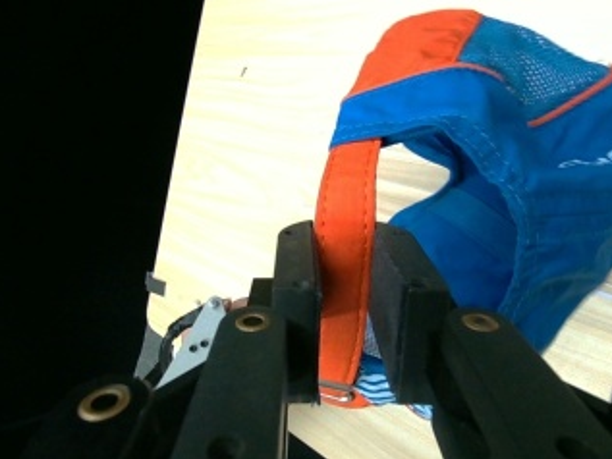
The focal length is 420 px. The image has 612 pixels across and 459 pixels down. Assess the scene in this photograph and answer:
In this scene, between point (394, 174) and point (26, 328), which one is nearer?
point (394, 174)

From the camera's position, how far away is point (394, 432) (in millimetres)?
376

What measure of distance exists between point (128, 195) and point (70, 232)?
0.18 meters

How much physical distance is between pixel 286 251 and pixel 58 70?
1.10 metres

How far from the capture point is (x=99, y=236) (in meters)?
1.20

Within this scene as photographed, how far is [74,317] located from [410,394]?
1.38 metres

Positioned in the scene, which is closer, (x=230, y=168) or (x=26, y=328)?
(x=230, y=168)

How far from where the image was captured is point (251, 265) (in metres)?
0.49

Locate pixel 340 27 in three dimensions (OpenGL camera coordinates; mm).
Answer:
(35, 203, -421)

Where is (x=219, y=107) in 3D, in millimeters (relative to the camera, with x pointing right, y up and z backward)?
(-110, 155, -529)

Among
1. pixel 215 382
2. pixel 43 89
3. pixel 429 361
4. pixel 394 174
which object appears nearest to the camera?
pixel 215 382

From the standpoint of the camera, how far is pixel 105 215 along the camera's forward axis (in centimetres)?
118.8

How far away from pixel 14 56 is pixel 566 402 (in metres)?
1.13

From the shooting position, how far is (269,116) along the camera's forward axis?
47.7 cm

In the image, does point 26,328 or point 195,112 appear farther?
point 26,328

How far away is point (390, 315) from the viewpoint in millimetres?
83

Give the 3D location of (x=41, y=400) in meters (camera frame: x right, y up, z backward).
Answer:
(-0.817, -0.528, -1.283)

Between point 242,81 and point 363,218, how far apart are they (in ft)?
1.47

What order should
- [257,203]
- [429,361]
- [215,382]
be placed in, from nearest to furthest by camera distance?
1. [215,382]
2. [429,361]
3. [257,203]

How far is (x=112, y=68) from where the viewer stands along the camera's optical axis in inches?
41.41

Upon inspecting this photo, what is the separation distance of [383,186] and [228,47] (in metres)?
0.28

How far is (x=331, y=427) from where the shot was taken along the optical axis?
41.7 cm

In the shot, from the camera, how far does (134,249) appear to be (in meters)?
1.30
